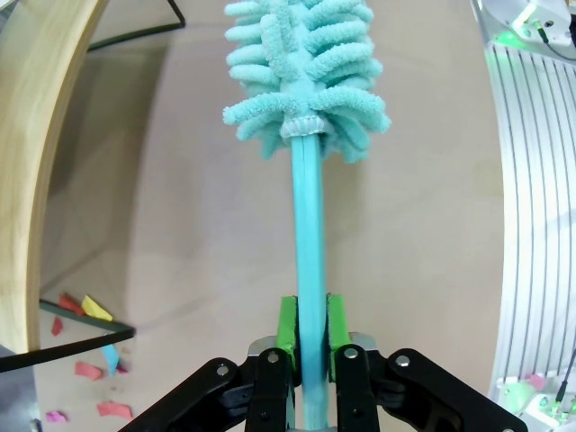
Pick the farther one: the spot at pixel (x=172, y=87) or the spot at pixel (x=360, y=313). The spot at pixel (x=172, y=87)
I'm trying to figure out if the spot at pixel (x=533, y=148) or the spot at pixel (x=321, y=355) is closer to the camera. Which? The spot at pixel (x=321, y=355)
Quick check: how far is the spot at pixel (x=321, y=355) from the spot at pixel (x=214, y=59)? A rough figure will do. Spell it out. Thirty-six centimetres
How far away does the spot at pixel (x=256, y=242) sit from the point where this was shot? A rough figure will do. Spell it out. Thirty-two centimetres
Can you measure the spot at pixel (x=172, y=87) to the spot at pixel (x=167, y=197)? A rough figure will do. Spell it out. Fourteen centimetres
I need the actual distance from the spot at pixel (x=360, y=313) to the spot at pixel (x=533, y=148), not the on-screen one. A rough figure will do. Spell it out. Forty-two centimetres
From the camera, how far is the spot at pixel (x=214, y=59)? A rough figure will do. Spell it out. Thirty-six centimetres
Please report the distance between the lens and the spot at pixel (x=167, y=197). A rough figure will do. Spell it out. Thirty-four centimetres
